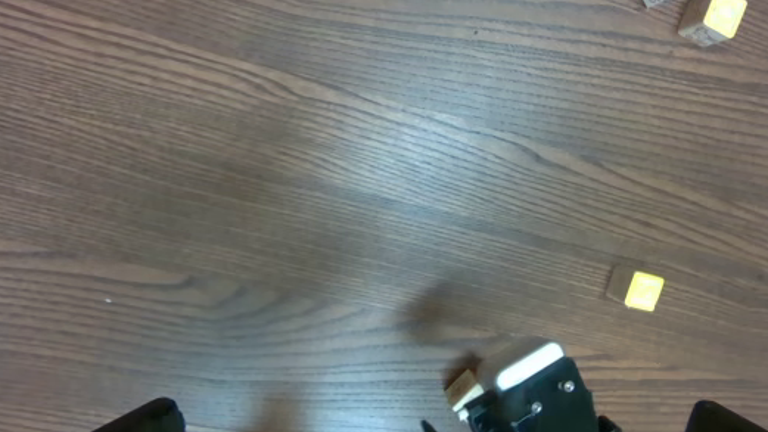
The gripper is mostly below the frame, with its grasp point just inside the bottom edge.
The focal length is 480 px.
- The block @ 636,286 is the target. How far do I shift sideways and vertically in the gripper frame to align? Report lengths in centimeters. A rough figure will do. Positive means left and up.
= (-17, -12)
